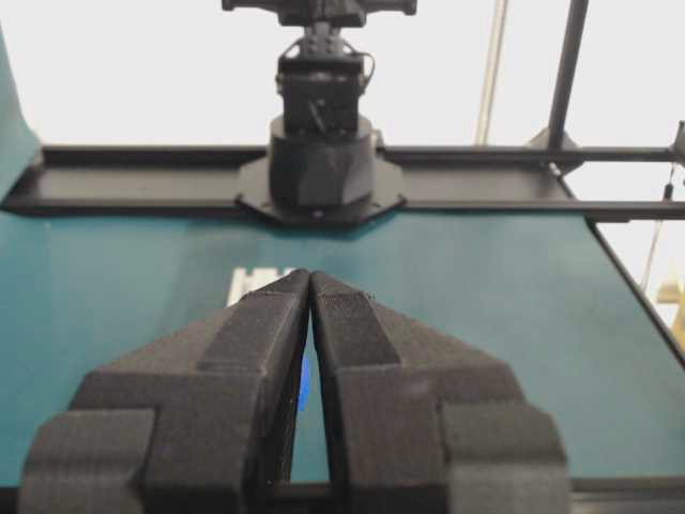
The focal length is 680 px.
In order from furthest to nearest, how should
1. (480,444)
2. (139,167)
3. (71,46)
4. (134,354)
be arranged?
(71,46) > (139,167) > (134,354) > (480,444)

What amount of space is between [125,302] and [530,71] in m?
0.932

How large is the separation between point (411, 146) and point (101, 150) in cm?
44.0

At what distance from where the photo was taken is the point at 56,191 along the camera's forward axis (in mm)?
875

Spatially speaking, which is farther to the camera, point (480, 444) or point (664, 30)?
point (664, 30)

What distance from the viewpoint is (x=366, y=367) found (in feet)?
0.319

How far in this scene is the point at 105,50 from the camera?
1.143 m

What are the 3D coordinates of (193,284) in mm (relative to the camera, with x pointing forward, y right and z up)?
(696, -140, -33)

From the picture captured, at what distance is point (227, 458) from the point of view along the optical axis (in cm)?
8.2

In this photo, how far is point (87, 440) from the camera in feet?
0.265

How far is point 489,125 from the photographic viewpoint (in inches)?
52.52

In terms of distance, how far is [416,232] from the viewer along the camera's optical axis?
79.5 centimetres

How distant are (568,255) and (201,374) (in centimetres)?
71.7

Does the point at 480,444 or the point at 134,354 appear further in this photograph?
the point at 134,354

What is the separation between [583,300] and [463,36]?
710 millimetres

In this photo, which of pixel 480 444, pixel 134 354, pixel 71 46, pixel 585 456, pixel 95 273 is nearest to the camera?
pixel 480 444

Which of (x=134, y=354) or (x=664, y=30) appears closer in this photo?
(x=134, y=354)

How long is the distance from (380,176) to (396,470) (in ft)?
2.686

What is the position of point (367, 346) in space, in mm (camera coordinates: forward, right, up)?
(106, 6, -15)

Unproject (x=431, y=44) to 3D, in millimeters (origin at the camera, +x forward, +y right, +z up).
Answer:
(1242, 186, 380)

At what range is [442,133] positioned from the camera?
1.343 m

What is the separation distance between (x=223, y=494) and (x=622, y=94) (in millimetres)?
1494

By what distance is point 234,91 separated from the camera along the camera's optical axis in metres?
1.209
